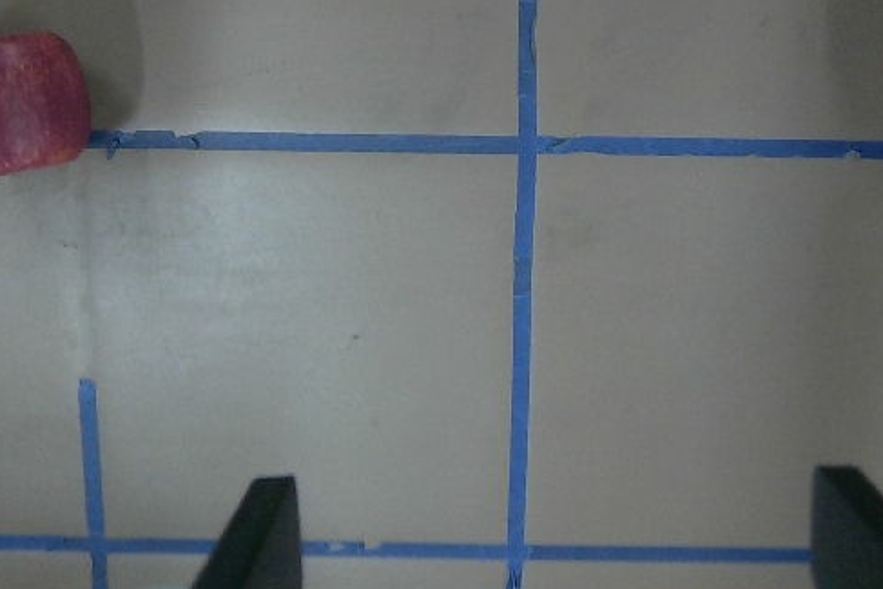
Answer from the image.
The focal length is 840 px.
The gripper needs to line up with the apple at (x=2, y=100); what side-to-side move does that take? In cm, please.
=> left: 23.6 centimetres
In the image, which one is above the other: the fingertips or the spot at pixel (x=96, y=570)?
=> the fingertips
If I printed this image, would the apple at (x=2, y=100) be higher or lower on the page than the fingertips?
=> higher
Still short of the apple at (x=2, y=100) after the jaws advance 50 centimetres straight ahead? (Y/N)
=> N
